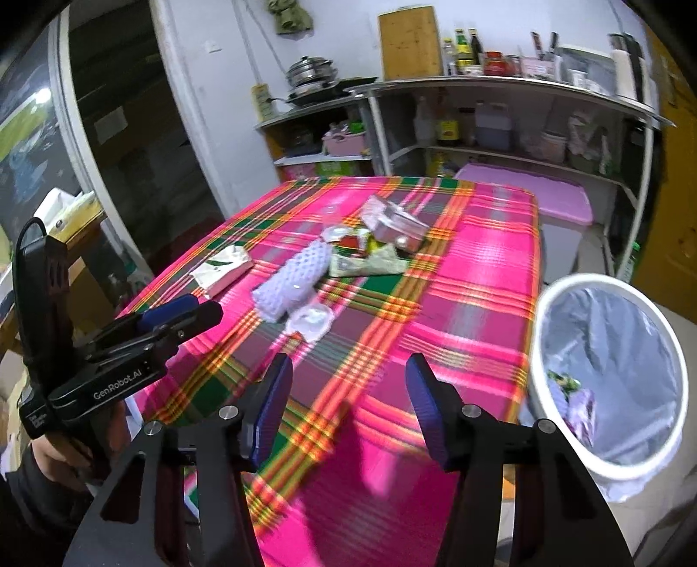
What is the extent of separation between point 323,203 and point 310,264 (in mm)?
242

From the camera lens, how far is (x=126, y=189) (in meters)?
2.15

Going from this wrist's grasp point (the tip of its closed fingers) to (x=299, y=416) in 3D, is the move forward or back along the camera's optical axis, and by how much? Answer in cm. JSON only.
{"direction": "forward", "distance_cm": 5.3}

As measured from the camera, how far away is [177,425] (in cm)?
19.2

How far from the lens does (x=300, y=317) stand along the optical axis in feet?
0.86

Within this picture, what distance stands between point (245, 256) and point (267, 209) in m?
0.23

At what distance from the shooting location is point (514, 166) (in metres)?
0.89

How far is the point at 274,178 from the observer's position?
56.35 inches

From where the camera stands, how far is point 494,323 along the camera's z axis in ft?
0.66

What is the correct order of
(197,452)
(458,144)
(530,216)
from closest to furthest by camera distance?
(197,452) < (530,216) < (458,144)

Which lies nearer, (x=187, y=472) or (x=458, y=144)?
(x=187, y=472)

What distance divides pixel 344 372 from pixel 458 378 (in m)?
0.09

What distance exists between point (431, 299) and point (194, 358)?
253mm

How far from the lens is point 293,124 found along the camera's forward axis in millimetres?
1260

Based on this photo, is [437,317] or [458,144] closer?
[437,317]

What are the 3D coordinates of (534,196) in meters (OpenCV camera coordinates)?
(0.310, -0.160, 0.342)

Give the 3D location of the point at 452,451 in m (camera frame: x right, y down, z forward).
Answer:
(0.030, 0.044, 0.062)

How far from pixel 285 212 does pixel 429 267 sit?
32.8 centimetres

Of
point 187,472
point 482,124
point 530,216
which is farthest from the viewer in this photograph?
point 482,124

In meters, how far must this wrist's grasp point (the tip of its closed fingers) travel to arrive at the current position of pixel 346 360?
0.09

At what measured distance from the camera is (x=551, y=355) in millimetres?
301

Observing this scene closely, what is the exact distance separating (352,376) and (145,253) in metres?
3.13

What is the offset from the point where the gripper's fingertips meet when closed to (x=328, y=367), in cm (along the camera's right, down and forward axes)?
(-1.6, 2.3, 8.2)

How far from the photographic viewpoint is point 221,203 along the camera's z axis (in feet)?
4.45

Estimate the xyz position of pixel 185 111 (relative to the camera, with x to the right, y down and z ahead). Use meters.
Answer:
(-0.843, -0.952, 0.968)

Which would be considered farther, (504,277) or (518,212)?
(518,212)

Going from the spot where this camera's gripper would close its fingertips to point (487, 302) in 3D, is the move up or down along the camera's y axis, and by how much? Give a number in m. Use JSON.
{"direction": "up", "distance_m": 0.029}
